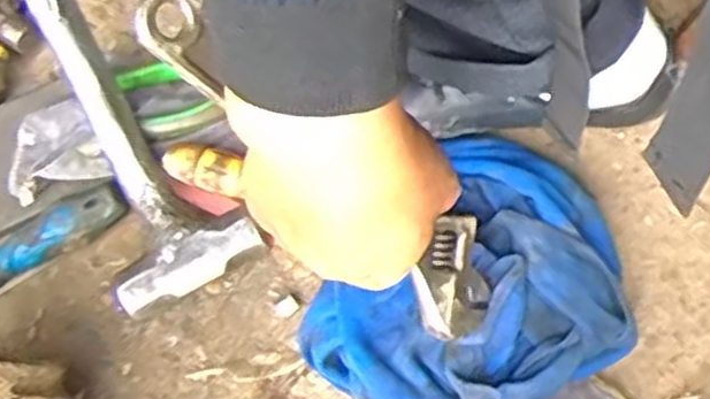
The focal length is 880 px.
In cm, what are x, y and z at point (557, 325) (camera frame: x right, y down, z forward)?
(12.9, 8.1, 55.1)

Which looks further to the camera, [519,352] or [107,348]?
[107,348]

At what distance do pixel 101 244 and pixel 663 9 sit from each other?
0.451 metres

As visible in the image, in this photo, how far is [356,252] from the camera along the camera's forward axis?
1.271ft

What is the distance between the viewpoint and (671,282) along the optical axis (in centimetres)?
60.4

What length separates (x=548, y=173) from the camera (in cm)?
59.6

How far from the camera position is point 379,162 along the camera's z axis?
345 millimetres

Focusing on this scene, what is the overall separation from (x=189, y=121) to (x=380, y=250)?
0.947ft

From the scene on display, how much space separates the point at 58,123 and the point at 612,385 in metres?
0.430

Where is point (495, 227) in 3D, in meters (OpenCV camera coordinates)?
(0.097, 0.019, 0.601)

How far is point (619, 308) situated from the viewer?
549 millimetres

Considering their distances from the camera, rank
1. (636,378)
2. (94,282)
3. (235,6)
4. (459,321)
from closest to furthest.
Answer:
1. (235,6)
2. (459,321)
3. (636,378)
4. (94,282)

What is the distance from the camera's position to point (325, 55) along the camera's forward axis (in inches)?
11.97

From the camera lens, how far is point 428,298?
0.516m

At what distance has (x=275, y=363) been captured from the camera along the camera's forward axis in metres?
0.623

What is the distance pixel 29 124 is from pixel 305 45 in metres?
0.412

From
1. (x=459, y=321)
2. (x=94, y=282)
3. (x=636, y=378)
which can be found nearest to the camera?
(x=459, y=321)

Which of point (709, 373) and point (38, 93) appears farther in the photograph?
point (38, 93)

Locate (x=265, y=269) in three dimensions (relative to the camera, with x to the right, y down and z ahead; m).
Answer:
(-0.063, 0.050, 0.640)

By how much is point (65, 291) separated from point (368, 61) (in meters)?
0.422

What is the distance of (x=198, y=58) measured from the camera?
383 mm

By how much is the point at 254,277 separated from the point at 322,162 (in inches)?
11.85

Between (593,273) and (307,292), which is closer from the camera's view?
(593,273)
